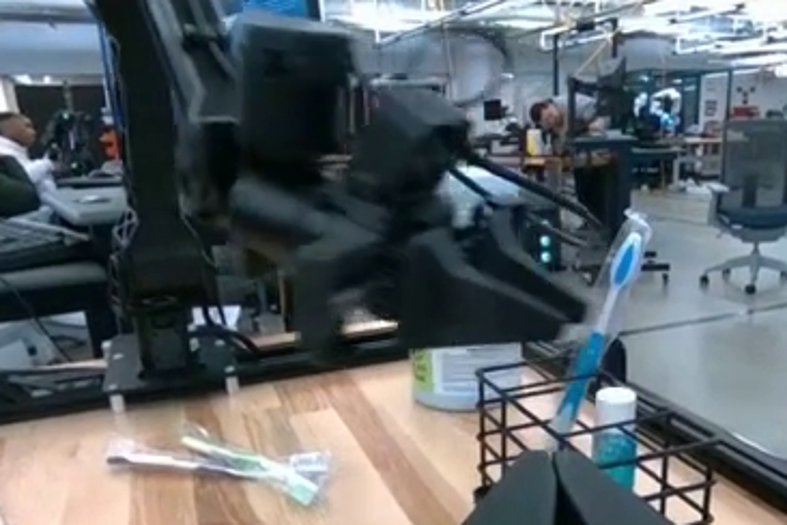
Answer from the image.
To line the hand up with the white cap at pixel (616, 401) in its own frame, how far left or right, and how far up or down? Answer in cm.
right: 6.4, down: 10.9
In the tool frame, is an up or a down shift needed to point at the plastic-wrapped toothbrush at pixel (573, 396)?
down
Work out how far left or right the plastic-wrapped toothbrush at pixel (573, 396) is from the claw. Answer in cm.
right: 4.6
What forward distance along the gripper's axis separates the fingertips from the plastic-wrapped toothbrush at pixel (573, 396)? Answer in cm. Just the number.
31.8
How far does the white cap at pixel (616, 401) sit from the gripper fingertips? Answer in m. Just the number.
0.297
